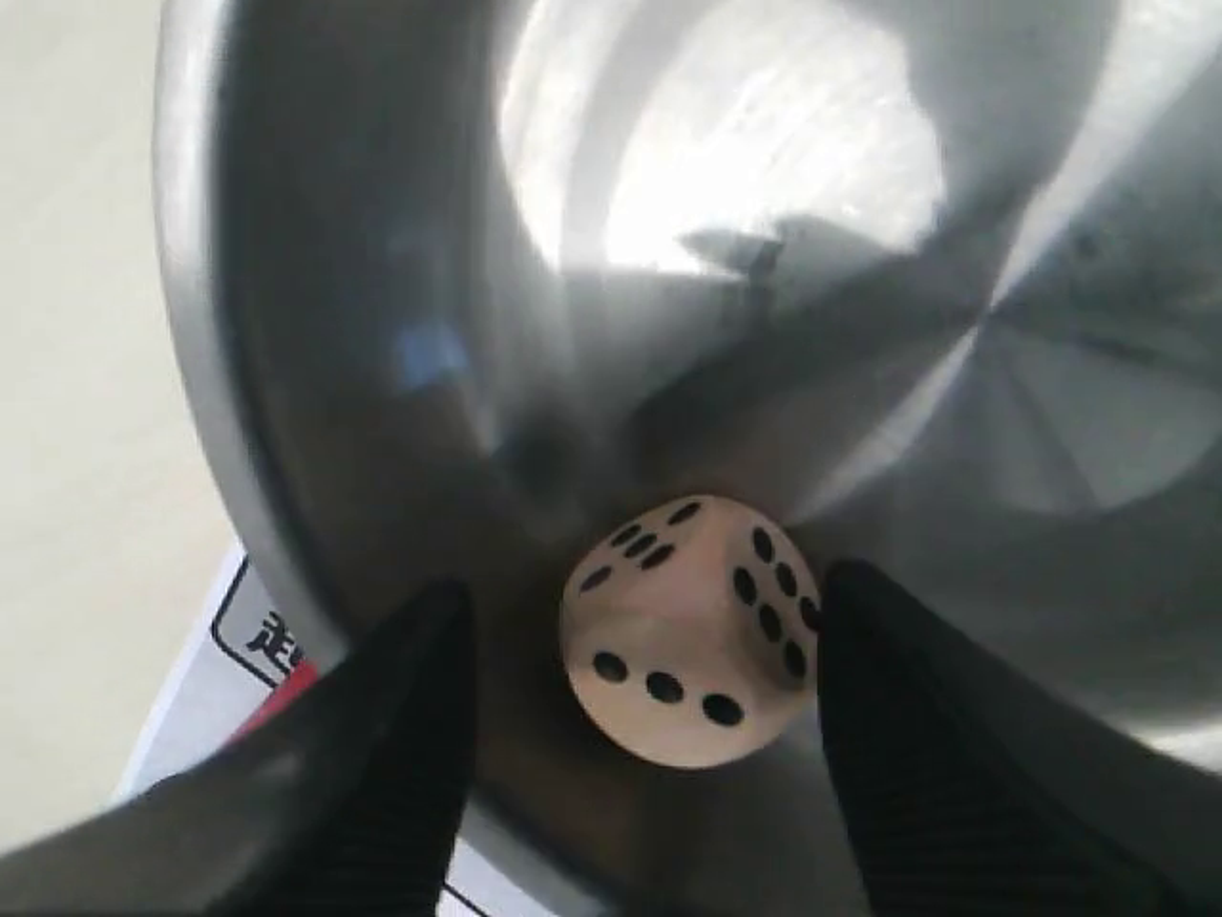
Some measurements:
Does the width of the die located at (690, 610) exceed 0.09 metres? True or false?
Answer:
false
